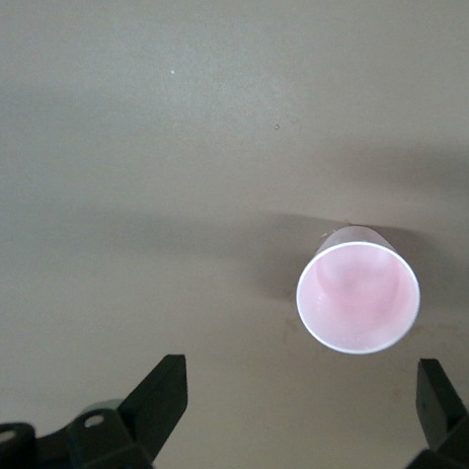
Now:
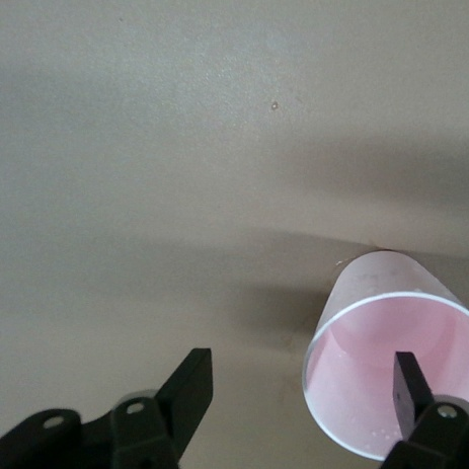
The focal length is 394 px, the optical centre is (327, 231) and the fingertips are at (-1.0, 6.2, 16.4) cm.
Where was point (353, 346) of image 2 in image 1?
[329, 288]
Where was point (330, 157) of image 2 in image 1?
[316, 161]
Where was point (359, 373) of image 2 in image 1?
[337, 310]
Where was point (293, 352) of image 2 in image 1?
[293, 301]
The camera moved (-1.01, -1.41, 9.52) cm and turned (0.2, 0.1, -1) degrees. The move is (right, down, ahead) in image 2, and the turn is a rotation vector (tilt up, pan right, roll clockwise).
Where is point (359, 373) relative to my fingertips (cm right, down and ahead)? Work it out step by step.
Match in image 1: (337, 310)
Lens distortion: small
Corrected for the turn = (337, 310) rotated by (-0.2, -0.1, 1) degrees = (335, 312)
Parallax in y = 312 - 373 = -61 px
Pixels from centre = 312 - 231 = 81 px
Depth = (focal length * move down - pixels from centre * move ahead) / parallax = (394 * (-1.41) - 81 * 9.52) / (-61) = (-555.54 - 771.12) / (-61) = -1326.66 / (-61) = 21.7 cm
Right of the camera = (x - centre x) * depth / focal length = (359 - 327) * 21.7 / 394 = 1.8 cm
Down from the camera = (y - centre y) * depth / focal length = (373 - 231) * 21.7 / 394 = 7.8 cm
Offset = (right, down, depth) - fingertips = (1.8, 7.8, 21.7) - (-1.0, 6.2, 16.4) = (2.8, 1.6, 5.3) cm
If I closed now, would that point be between the fingertips? no
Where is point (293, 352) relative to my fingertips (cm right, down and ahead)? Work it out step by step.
Match in image 1: (293, 301)
Lens distortion: small
Corrected for the turn = (293, 301) rotated by (-0.2, -0.1, 1) degrees = (291, 302)
Parallax in y = 302 - 352 = -50 px
Pixels from centre = 302 - 231 = 71 px
Depth = (focal length * move down - pixels from centre * move ahead) / parallax = (394 * (-1.41) - 71 * 9.52) / (-50) = (-555.54 - 675.92) / (-50) = -1231.46 / (-50) = 24.6 cm
Right of the camera = (x - centre x) * depth / focal length = (293 - 327) * 24.6 / 394 = -2.1 cm
Down from the camera = (y - centre y) * depth / focal length = (352 - 231) * 24.6 / 394 = 7.6 cm
Offset = (right, down, depth) - fingertips = (-2.1, 7.6, 24.6) - (-1.0, 6.2, 16.4) = (-1.1, 1.4, 8.2) cm
If I closed now, would that point be between the fingertips? no
